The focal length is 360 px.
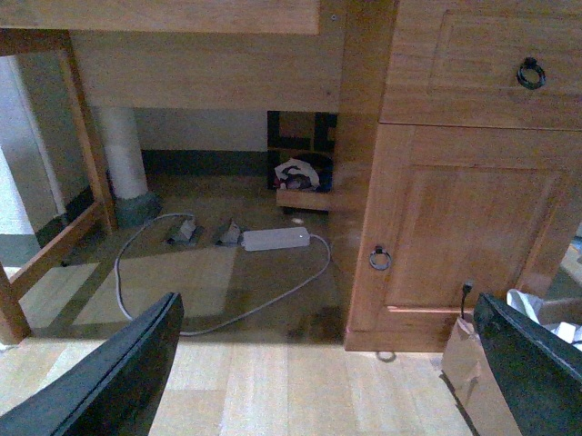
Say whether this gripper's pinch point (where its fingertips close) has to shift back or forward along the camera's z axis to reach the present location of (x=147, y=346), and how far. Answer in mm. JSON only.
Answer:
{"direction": "back", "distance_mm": 21}

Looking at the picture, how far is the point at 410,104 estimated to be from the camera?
0.553m

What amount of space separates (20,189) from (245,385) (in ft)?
2.643

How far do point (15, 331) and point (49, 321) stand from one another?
2.59 inches

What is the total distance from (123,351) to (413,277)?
69.9cm

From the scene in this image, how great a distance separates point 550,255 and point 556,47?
38.0 centimetres

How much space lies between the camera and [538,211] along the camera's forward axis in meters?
0.644

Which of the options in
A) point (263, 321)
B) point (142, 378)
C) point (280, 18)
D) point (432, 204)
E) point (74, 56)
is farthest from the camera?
point (74, 56)

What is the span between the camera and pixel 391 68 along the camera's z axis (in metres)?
0.528

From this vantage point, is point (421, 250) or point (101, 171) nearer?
point (421, 250)

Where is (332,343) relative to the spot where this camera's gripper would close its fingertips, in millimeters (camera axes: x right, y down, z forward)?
(84, 253, 717)

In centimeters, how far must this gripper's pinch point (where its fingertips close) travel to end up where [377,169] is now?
54.3

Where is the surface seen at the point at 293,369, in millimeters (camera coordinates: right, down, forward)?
(4, 311, 764)

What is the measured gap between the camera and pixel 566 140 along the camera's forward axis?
1.914ft

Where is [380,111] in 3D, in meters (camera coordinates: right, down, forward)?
(0.139, -0.174, 0.564)

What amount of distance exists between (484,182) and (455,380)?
1.343ft

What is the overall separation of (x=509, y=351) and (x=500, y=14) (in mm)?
566

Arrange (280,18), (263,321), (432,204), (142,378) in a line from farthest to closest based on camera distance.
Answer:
(263,321) > (432,204) > (280,18) > (142,378)

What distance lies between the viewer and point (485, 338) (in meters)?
0.096

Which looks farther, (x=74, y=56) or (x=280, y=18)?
(x=74, y=56)

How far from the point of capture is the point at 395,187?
62.7 centimetres

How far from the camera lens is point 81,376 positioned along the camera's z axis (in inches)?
2.66

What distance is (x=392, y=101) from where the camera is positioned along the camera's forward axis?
55.3 cm

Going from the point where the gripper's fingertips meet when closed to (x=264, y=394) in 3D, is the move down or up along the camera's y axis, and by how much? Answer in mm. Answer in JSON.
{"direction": "down", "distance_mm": 319}

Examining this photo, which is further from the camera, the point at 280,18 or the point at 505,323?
the point at 280,18

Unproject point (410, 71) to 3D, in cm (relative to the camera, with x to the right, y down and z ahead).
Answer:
(17.4, -22.2, 52.7)

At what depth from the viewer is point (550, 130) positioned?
576 millimetres
